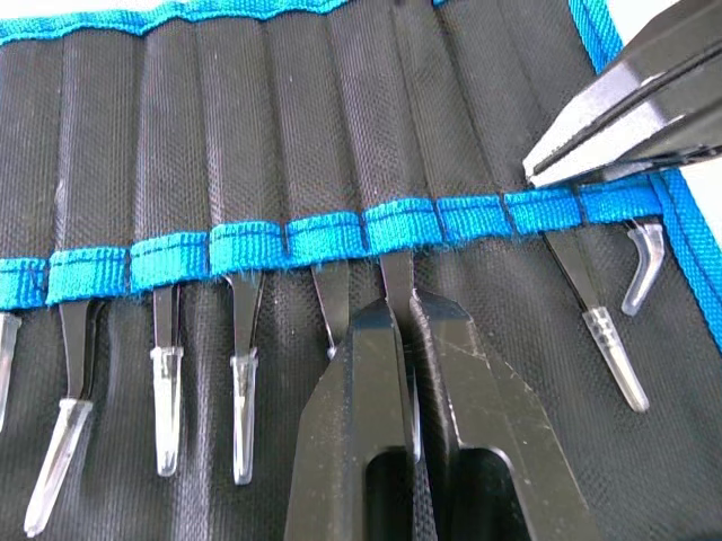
camera to the surface at [120, 515] distance pls
I need it in cm.
=> Roughly 8.7 centimetres.
In this image, is the tweezers located at [243, 351] over 20 centimetres away from the camera?
=> no
Can you tell if the surface at [58, 448] is more than 3.7 centimetres away from the camera?
=> yes
ok so the surface at [132, 163] and the surface at [619, 516], which one is further away from the camera in this shot
=> Probably the surface at [132, 163].
What's the depth of the surface at [445, 16] in this frame in cm?
=> That's 13.7 centimetres.
